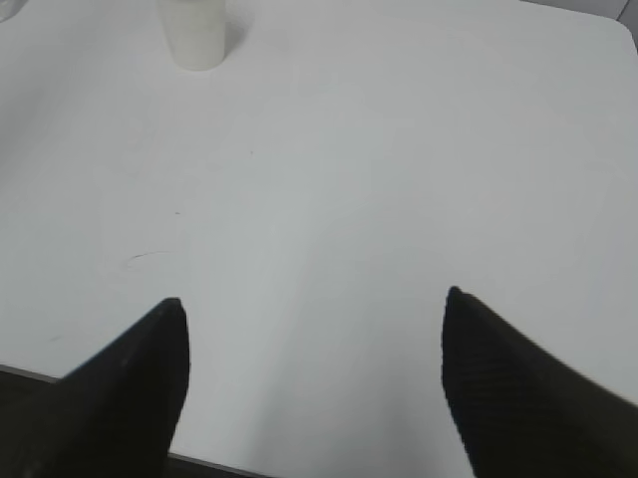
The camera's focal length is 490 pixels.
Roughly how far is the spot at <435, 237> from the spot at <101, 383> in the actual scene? 35.3cm
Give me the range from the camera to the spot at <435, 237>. 40.9cm
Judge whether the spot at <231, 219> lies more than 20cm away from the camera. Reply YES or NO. YES
